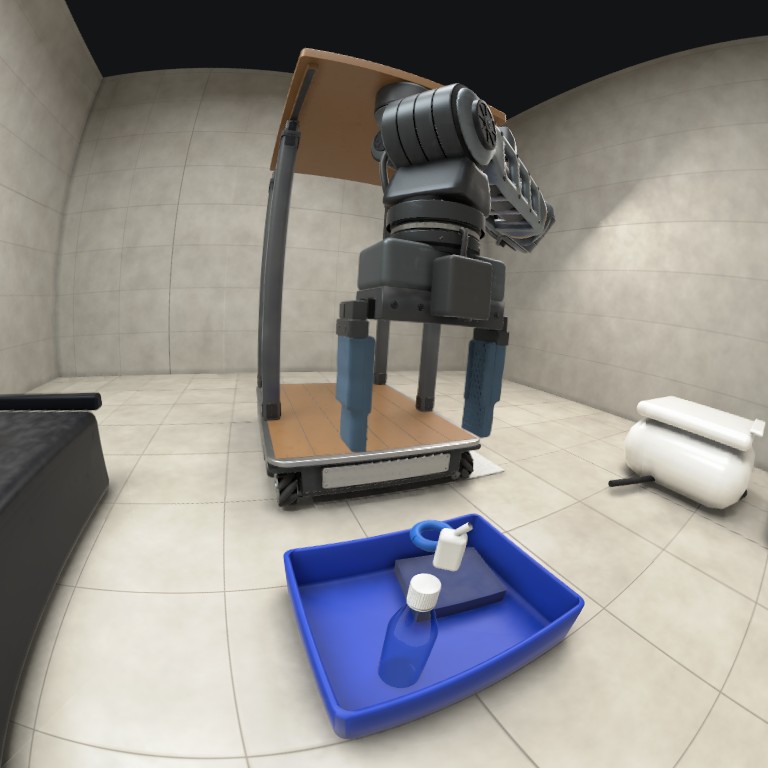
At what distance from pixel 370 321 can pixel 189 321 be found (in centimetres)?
134.0

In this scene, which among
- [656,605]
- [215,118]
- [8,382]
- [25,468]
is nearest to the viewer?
[25,468]

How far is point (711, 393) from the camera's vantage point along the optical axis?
113.7 cm

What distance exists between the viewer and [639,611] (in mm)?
383

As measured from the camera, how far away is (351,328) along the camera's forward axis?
19.2cm

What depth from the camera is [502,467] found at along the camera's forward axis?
1029mm

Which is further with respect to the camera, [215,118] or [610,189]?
[215,118]

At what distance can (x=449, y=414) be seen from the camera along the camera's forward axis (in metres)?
1.597

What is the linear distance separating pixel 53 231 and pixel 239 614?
2.664 metres

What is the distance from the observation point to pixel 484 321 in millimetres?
219

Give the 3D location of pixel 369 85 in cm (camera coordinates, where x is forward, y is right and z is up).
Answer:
(60.0, -3.6, 74.4)

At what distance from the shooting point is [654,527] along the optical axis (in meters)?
0.628

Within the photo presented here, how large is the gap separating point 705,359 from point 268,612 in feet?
6.758

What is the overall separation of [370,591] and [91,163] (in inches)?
118.46

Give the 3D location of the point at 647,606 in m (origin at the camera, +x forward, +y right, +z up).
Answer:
(0.388, 0.495, -0.418)

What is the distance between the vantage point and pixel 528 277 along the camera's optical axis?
7.805ft

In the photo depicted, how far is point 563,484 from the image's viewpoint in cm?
90.5

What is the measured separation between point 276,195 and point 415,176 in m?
0.759

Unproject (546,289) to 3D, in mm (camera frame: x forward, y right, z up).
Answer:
(2222, 1209, 703)

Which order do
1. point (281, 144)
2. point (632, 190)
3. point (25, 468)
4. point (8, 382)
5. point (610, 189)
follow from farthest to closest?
point (610, 189), point (632, 190), point (8, 382), point (281, 144), point (25, 468)

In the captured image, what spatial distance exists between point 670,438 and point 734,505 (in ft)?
1.303

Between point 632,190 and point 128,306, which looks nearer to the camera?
point 632,190

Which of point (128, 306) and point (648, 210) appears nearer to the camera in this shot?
point (648, 210)
